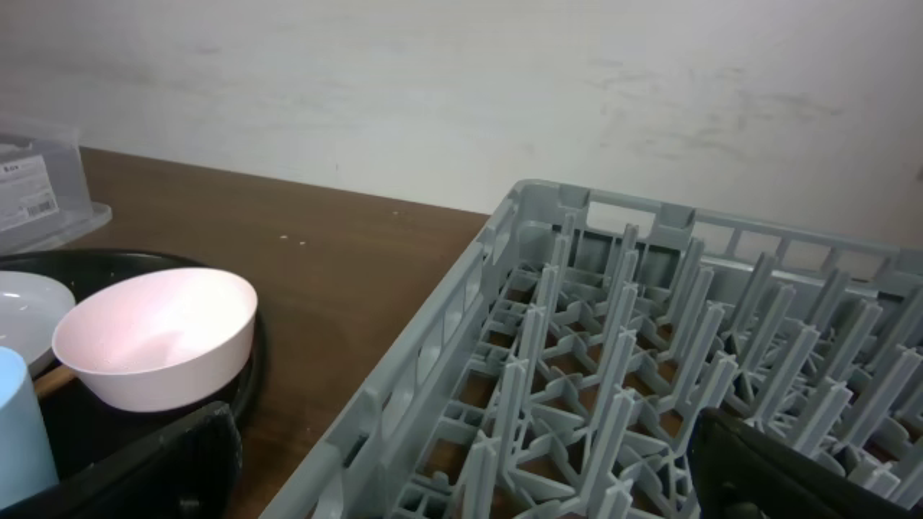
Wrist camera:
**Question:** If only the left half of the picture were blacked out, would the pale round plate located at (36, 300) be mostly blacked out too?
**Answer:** yes

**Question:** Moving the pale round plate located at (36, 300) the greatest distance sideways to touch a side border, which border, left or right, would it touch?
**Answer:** right

